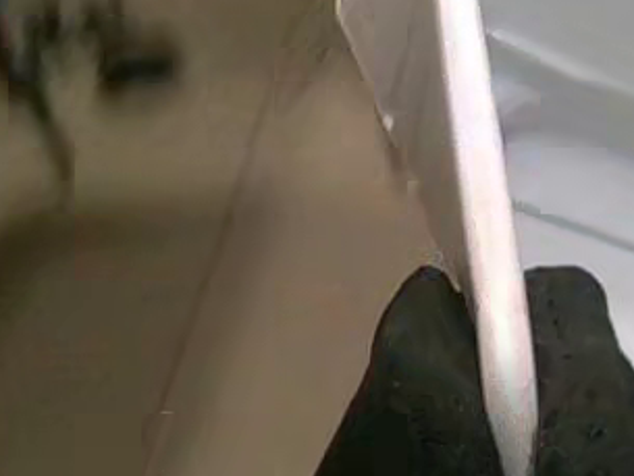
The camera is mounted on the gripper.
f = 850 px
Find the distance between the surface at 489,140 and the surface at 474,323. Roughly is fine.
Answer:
My estimate is 2 cm.
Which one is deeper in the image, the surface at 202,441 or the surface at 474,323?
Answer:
Probably the surface at 202,441.
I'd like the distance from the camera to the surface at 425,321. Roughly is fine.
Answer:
Approximately 8 cm.
